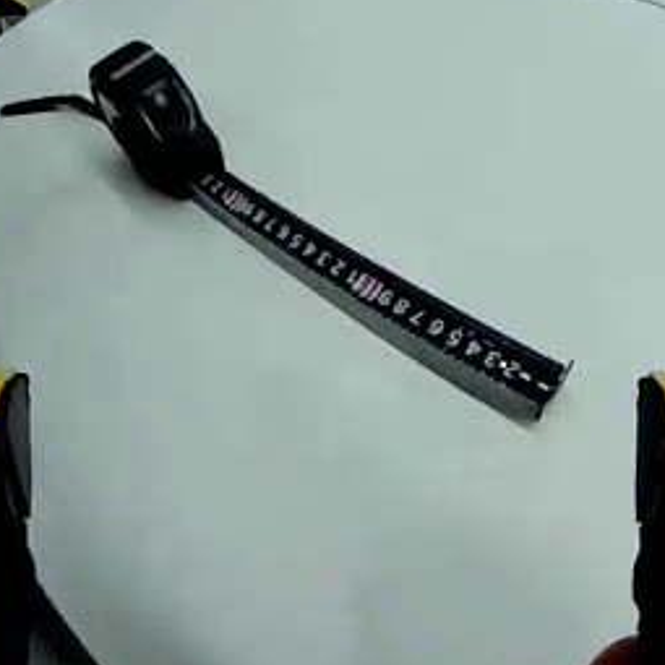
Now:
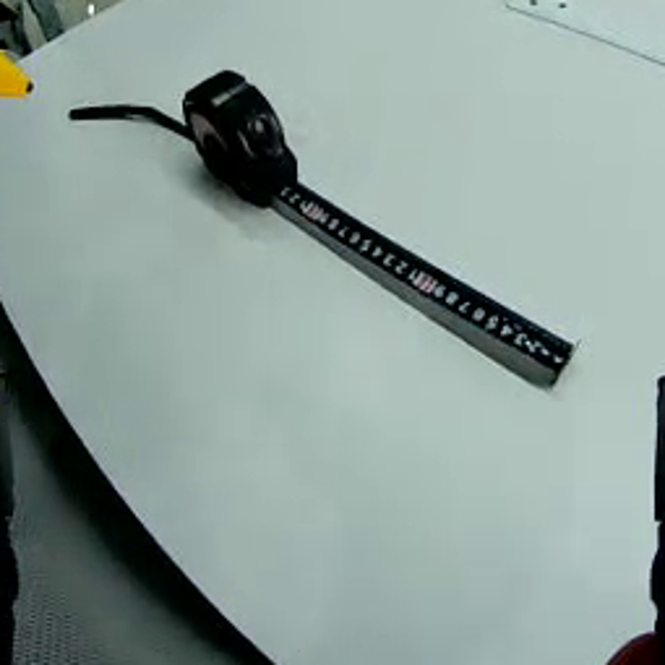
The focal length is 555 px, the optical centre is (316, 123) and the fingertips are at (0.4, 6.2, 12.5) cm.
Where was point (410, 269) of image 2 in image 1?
[349, 270]
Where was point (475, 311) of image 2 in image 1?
[427, 320]
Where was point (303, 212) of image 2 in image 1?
[225, 203]
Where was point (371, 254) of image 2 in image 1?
[302, 252]
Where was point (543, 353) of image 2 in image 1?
[520, 375]
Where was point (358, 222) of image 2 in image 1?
[288, 213]
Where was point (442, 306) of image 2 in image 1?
[385, 316]
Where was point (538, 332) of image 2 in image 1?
[513, 347]
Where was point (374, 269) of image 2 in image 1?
[305, 271]
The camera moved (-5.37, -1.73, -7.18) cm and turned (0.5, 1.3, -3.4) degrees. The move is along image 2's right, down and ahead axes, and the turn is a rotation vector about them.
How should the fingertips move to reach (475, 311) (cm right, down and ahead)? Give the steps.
In image 1: (427, 320)
Lens distortion: too large to triangulate
Depth by eye ≈ 30.5 cm
Right of the camera ≈ 9.4 cm
Down from the camera ≈ 11.1 cm
Offset = (right, down, depth) - fingertips = (9.4, 11.1, 30.5) - (0.4, 6.2, 12.5) = (9.0, 4.9, 18.0) cm
Would the fingertips close on that exact spot? no
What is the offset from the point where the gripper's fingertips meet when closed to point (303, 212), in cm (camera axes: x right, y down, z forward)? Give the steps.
In image 1: (225, 203)
Lens distortion: small
With the camera's turn undone = (225, 203) rotated by (-0.5, -1.3, 3.4) degrees = (207, 202)
Shift in x = 207 - 303 = -96 px
Pixels from centre = 207 - 316 = -109 px
Depth = (focal length × move right - pixels from centre × move ahead) / shift = (555 × (-5.37) - (-109) × (-7.18)) / (-96) = (-2980.35 - 782.62) / (-96) = -3762.97 / (-96) = 39.2 cm
Right of the camera = (x - centre x) × depth / focal length = (303 - 316) × 39.2 / 555 = -0.9 cm
Down from the camera = (y - centre y) × depth / focal length = (212 - 123) × 39.2 / 555 = 6.3 cm
Offset = (right, down, depth) - fingertips = (-0.9, 6.3, 39.2) - (0.4, 6.2, 12.5) = (-1.3, 0.1, 26.7) cm
Would the fingertips close on that exact spot? no
